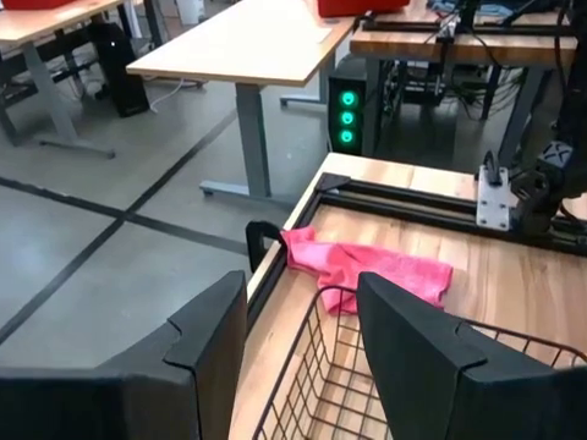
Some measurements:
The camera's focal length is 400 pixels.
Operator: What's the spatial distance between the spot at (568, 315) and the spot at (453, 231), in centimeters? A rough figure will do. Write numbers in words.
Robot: Twenty-one centimetres
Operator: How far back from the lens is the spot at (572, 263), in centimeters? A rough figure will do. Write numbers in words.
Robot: Sixty-five centimetres
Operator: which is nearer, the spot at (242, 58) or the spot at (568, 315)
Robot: The spot at (568, 315)
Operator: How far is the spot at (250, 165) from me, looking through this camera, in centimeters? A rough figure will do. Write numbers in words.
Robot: One hundred ninety-nine centimetres
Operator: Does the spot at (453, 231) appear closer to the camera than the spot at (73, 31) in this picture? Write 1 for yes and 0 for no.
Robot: 1
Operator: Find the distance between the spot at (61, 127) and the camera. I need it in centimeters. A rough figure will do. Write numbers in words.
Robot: Two hundred seventy-eight centimetres
